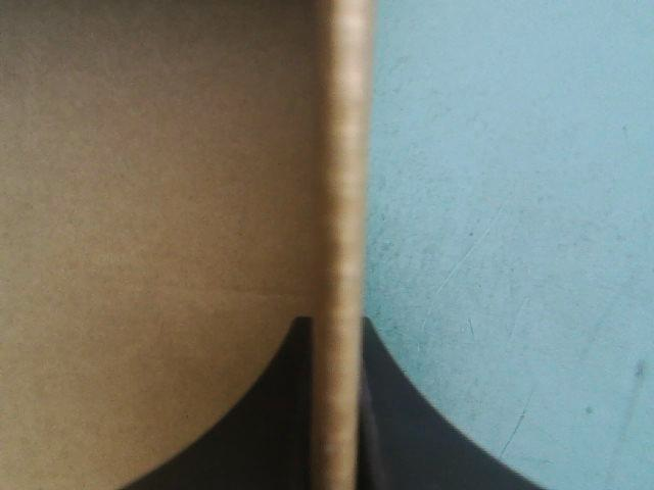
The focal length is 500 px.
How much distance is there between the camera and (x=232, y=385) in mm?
167

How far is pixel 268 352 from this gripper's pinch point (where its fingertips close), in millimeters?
47

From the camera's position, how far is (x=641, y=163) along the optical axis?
308 mm

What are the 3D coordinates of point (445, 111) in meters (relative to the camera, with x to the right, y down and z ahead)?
(0.076, -0.070, 0.322)

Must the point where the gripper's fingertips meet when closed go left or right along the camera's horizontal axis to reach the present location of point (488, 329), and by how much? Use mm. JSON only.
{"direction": "right", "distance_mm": 94}

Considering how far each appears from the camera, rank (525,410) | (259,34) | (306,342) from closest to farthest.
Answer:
1. (306,342)
2. (259,34)
3. (525,410)

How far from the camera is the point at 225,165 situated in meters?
0.15

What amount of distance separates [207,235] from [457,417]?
8.02 inches

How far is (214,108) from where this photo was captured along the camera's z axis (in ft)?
0.48

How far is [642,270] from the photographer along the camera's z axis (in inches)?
11.70

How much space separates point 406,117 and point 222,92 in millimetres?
197

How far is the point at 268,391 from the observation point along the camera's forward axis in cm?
8.5

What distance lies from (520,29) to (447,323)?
0.638 ft

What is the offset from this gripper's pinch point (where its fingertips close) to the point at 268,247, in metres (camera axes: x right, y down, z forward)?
(-0.019, -0.024, 0.033)

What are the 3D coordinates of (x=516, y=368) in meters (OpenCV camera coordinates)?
(0.109, 0.084, 0.292)

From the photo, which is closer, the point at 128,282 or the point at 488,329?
the point at 128,282

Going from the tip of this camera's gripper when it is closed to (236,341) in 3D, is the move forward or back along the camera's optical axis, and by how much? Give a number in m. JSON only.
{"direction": "forward", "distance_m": 0.040}

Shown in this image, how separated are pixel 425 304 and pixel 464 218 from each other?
0.06 meters

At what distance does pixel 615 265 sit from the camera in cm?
29.9

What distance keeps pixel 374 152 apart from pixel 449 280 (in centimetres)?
9.1

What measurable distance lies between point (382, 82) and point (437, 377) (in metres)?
0.19

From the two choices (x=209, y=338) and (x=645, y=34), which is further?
(x=645, y=34)

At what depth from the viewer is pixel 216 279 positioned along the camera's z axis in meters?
0.16

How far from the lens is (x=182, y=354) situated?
16.3cm

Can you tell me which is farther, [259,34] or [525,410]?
[525,410]

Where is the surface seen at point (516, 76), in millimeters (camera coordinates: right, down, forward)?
(121, -92, 323)

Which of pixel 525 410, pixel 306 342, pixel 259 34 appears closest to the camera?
pixel 306 342
